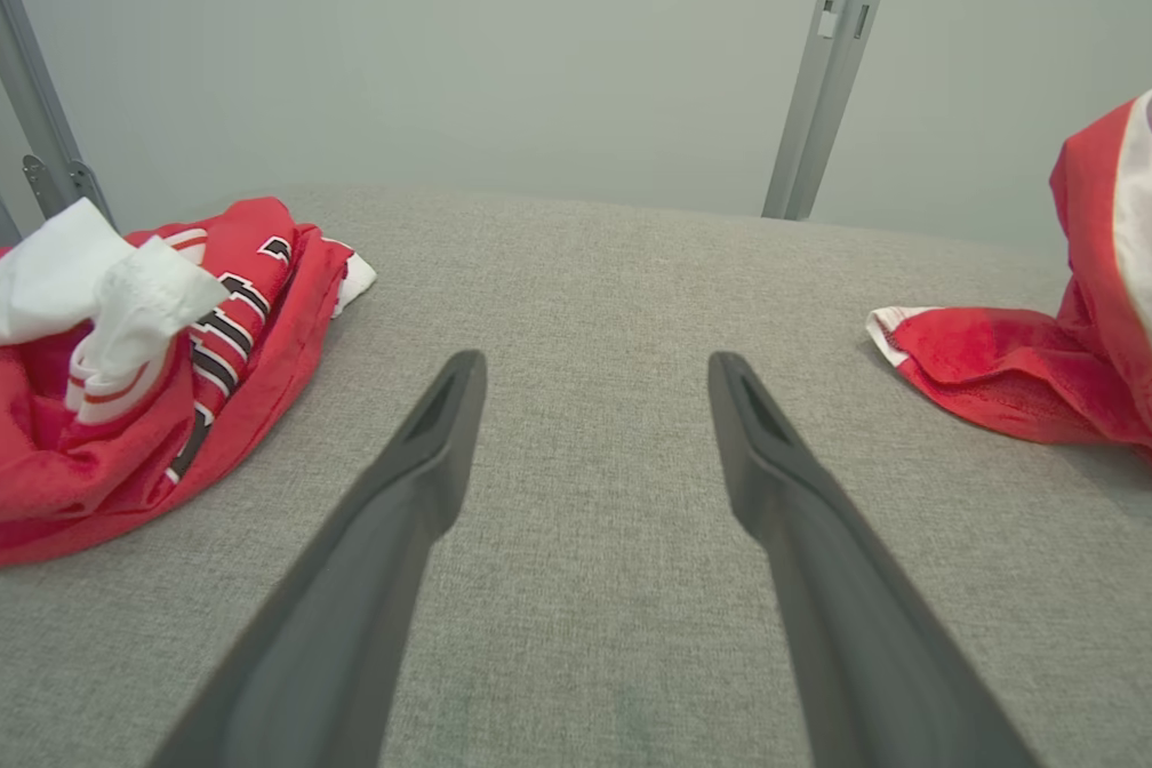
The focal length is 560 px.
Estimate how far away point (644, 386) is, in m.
0.252
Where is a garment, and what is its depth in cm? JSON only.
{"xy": [104, 364], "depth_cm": 16.3}
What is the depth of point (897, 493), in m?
0.212
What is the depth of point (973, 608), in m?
0.179
